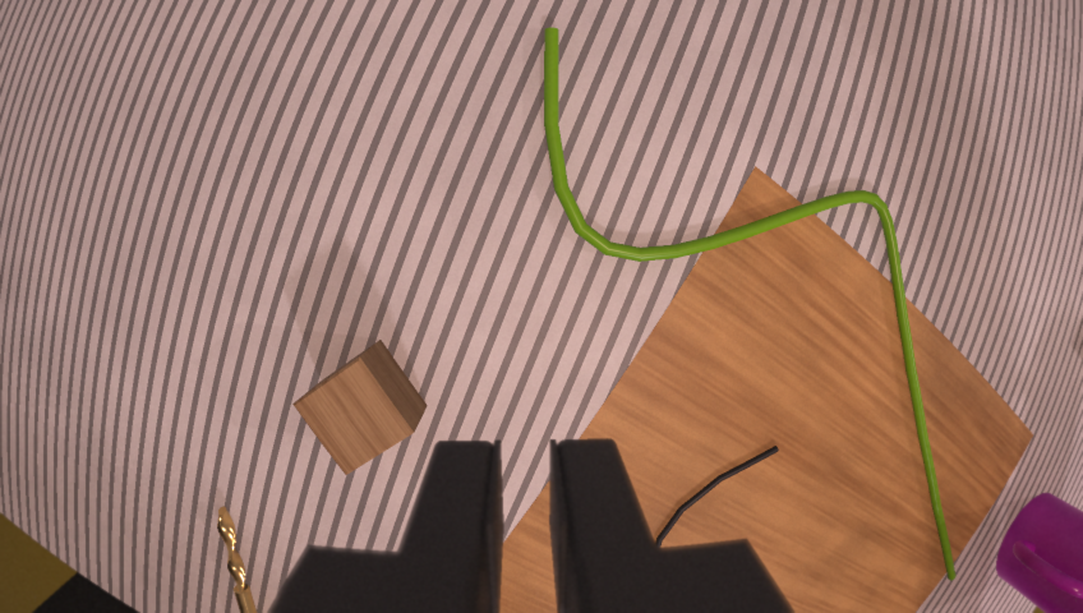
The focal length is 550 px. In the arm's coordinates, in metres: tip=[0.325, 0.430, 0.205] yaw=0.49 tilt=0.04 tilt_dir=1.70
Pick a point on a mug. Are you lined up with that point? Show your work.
Mug: at (1051, 543)
Spot straight below the gripper: (519, 345)
Gap right in the image ≈ 0.347 m
Gap up in the image ≈ -0.141 m
Image right, in the arm's axes = (cos(yaw), sin(yaw)) = (cos(0.49), sin(0.49)) = (0.882, 0.471)
Image up, in the arm's axes = (-sin(yaw), cos(yaw)) = (-0.471, 0.882)
Move = gap right · image right + gap up · image up = 0.347 · (0.882, 0.471) + (-0.141) · (-0.471, 0.882) = (0.372, 0.039) m
Goal = tip + move = (0.325, 0.430) + (0.372, 0.039) = (0.697, 0.469) m
Length of the move = √(0.372² + 0.039²) = 0.374 m
Lined up (within 0.02 m)? 0.374 ≥ 0.02, so no
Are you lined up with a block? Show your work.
Block: at (363, 408)
Spot straight below the gripper: (519, 345)
Gap right in the image ≈ -0.060 m
Gap up in the image ≈ -0.017 m
Image right, in the arm's axes = (cos(yaw), sin(yaw)) = (cos(0.49), sin(0.49)) = (0.882, 0.471)
Image up, in the arm's axes = (-sin(yaw), cos(yaw)) = (-0.471, 0.882)
Move = gap right · image right + gap up · image up = -0.060 · (0.882, 0.471) + (-0.017) · (-0.471, 0.882) = (-0.045, -0.043) m
Goal = tip + move = (0.325, 0.430) + (-0.045, -0.043) = (0.280, 0.387) m
Length of the move = √((-0.045)² + (-0.043)²) = 0.062 m
Lined up (within 0.02 m)? 0.062 ≥ 0.02, so no
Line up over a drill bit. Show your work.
Drill bit: at (235, 562)
Spot straight below the gripper: (519, 345)
Gap right in the image ≈ -0.153 m
Gap up in the image ≈ -0.118 m
Image right, in the arm's axes = (cos(yaw), sin(yaw)) = (cos(0.49), sin(0.49)) = (0.882, 0.471)
Image up, in the arm's axes = (-sin(yaw), cos(yaw)) = (-0.471, 0.882)
Move = gap right · image right + gap up · image up = -0.153 · (0.882, 0.471) + (-0.118) · (-0.471, 0.882) = (-0.079, -0.176) m
Goal = tip + move = (0.325, 0.430) + (-0.079, -0.176) = (0.246, 0.254) m
Length of the move = √((-0.079)² + (-0.176)²) = 0.193 m
Lined up before moving (within 0.02 m)? 0.193 ≥ 0.02, so no
